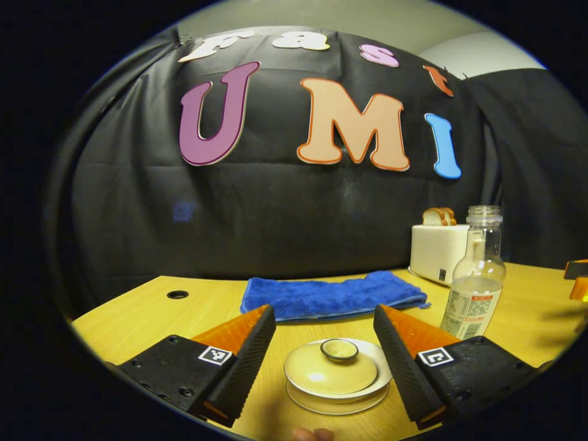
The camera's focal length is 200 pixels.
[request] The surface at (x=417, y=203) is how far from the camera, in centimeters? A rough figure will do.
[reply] Its depth is about 48 centimeters.
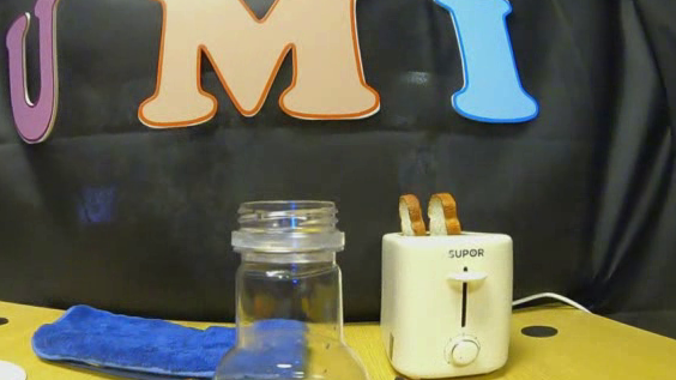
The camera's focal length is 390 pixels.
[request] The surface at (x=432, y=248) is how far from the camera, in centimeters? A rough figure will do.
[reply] Its depth is about 35 centimeters.
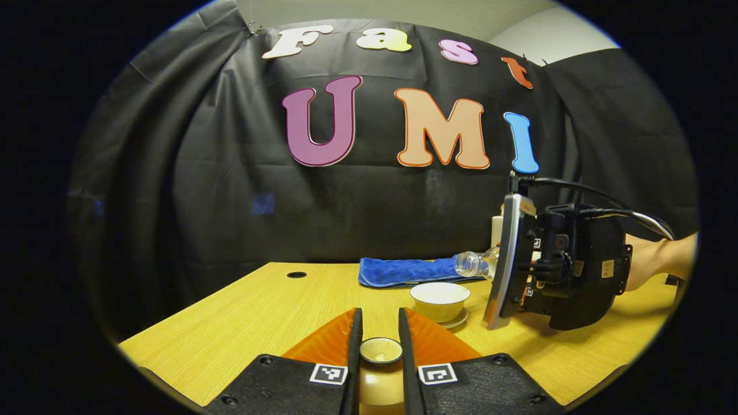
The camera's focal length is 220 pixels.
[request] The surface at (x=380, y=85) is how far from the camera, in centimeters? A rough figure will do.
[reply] Its depth is about 60 centimeters.
